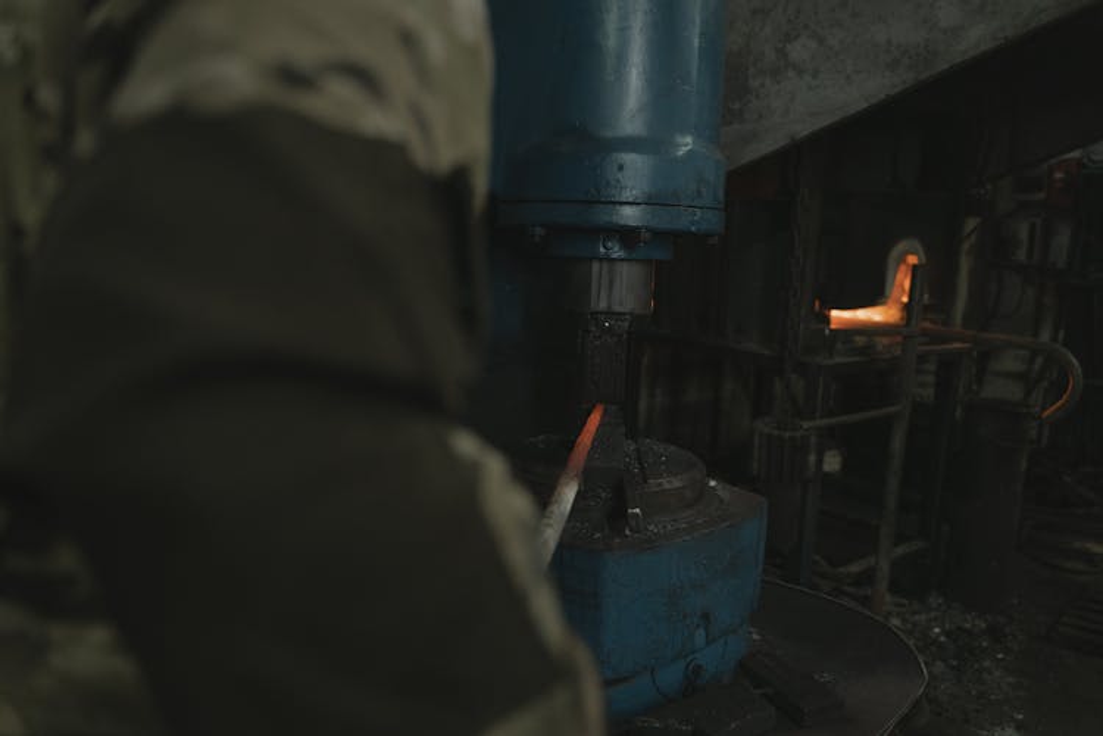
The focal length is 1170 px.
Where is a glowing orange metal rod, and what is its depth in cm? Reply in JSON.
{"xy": [566, 487], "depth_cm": 237.8}
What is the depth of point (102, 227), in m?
1.335
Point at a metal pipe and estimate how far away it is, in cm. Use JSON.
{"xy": [899, 446], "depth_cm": 419.5}
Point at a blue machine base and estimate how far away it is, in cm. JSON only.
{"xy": [666, 599], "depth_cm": 259.7}
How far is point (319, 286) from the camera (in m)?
1.341
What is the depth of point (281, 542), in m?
1.326
